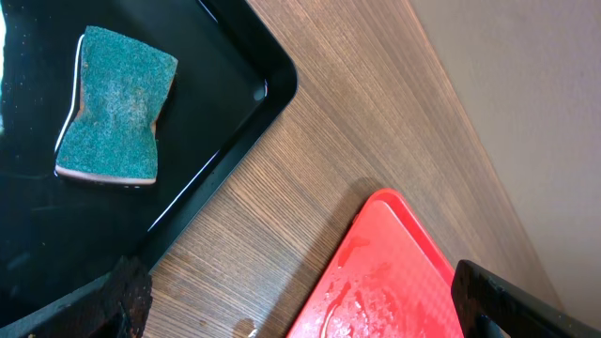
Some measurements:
Q1. Is the gripper going to be short of the red tray at <380, 296> even after moving 14 centimetres in the direction it points?
A1. Yes.

Q2. The gripper needs to line up with the red tray at <380, 296>; what side-to-side move does that take (cm)? Digits only. Use signs: + is right.
A2. 9.8

Q3. How far should I advance the hand so its fingertips are level with the dark green sponge at <107, 151> (cm)? Digits only.
A3. 10.1

